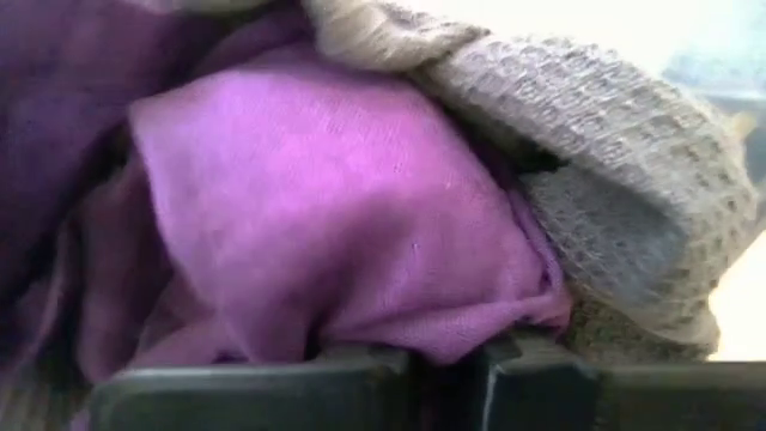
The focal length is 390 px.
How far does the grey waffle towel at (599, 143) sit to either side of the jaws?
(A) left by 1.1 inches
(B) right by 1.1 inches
(B)
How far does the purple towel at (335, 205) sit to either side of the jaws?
Left by 0.8 inches.
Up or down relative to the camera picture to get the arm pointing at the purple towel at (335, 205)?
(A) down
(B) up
(B)
